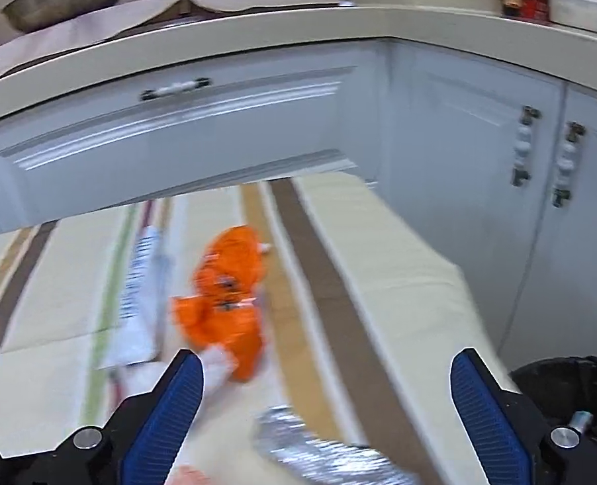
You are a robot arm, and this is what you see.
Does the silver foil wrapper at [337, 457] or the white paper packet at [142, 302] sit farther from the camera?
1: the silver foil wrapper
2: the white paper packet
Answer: 2
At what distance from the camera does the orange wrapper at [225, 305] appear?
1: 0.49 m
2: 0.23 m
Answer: 2
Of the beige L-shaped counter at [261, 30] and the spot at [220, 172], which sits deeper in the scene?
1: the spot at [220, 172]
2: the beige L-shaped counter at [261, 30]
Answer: 1
